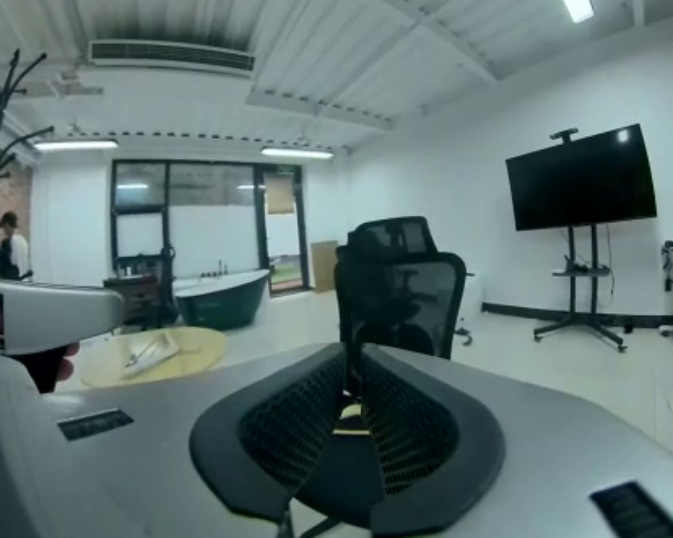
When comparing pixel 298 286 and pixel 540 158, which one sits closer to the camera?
pixel 540 158

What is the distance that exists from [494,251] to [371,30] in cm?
381.3

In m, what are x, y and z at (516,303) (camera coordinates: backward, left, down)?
(-3.517, -2.858, 0.654)

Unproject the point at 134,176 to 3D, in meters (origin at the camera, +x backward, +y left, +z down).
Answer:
(-4.836, 4.971, -2.018)

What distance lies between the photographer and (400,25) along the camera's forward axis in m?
2.085

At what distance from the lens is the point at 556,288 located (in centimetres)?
291.9

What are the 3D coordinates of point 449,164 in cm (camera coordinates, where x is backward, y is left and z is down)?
(-412.5, -214.4, -190.5)

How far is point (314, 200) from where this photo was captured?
7.094 metres

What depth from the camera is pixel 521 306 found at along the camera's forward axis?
3443mm

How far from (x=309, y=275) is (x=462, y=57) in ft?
21.090

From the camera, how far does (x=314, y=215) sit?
7138 millimetres

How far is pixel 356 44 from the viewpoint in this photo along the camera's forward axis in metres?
2.465

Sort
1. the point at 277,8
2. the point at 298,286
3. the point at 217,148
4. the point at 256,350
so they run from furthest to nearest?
the point at 298,286 → the point at 217,148 → the point at 256,350 → the point at 277,8

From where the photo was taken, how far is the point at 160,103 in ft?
10.595

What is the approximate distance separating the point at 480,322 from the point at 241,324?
13.306ft

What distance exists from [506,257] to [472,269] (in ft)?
2.256

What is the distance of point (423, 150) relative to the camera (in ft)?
14.996

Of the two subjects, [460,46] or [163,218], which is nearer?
[460,46]

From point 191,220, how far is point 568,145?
7417 millimetres

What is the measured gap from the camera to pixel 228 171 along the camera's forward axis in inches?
239.22

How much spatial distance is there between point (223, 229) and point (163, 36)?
15.631ft

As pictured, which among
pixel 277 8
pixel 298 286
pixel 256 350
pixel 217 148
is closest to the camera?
pixel 277 8
